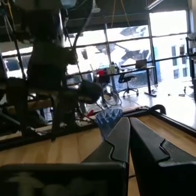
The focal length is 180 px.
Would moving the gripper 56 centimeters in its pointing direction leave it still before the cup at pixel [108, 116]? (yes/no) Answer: No.
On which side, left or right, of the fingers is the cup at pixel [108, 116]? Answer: left
